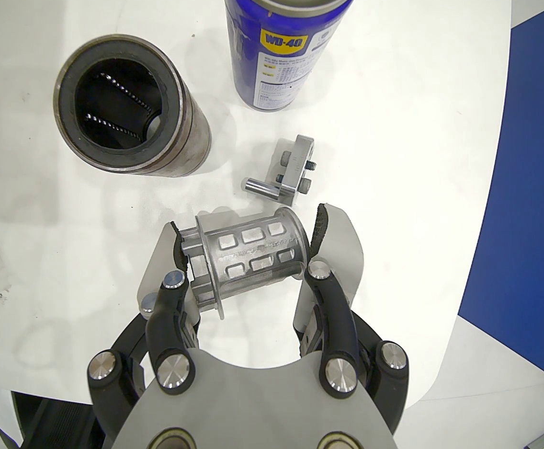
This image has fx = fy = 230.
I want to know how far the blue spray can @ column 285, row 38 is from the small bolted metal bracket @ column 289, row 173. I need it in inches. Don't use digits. three inches
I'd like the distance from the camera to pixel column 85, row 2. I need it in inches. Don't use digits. five inches
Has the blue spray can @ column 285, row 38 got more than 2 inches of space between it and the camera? yes
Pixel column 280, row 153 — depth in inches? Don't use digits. six inches
